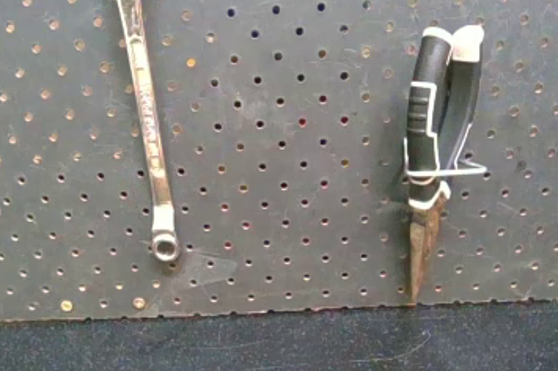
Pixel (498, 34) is 17.2 centimeters above the work surface.
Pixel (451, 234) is 5.1 centimeters above the work surface.
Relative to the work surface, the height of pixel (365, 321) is 0.0 centimeters.
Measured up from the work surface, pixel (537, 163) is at 9.5 centimeters.
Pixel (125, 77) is 16.1 centimeters above the work surface.
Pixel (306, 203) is 7.8 centimeters above the work surface.
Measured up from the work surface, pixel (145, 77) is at 16.2 centimeters.
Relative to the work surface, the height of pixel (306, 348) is 0.0 centimeters.
